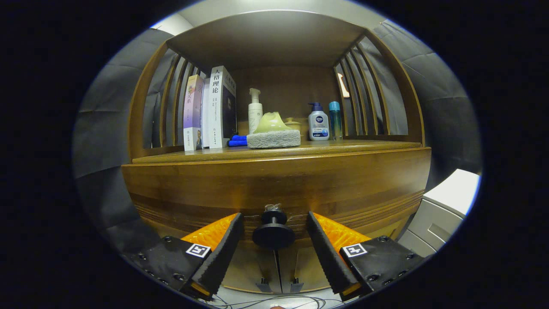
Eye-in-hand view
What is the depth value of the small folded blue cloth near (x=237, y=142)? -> 0.317 meters.
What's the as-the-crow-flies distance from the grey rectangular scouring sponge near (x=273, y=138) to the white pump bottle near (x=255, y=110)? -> It's about 0.255 meters.
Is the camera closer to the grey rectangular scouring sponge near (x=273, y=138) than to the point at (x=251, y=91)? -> yes
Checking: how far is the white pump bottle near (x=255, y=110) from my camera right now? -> About 0.373 meters from the camera.
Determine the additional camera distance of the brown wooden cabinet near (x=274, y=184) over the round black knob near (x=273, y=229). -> Roughly 0.031 meters farther from the camera.
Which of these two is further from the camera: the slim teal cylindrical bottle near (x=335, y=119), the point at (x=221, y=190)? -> The slim teal cylindrical bottle near (x=335, y=119) is further away.
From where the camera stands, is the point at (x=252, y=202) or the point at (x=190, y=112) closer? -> That's the point at (x=252, y=202).
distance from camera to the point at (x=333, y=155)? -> 0.143 meters or so.
